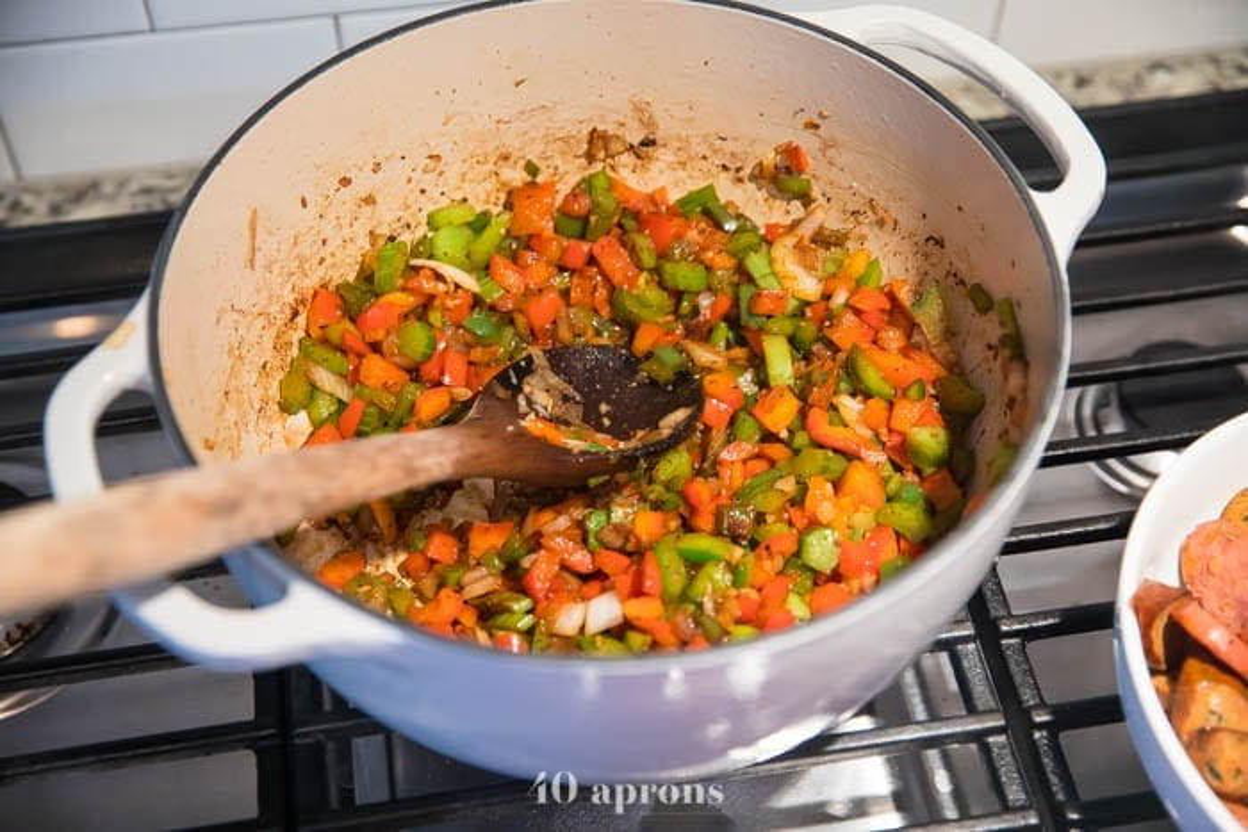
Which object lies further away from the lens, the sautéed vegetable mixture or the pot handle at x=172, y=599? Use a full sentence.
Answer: For the sautéed vegetable mixture versus the pot handle at x=172, y=599, the deeper object is the sautéed vegetable mixture.
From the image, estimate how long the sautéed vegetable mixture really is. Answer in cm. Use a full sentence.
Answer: From one end to the other, the sautéed vegetable mixture is roughly 22.4 cm.
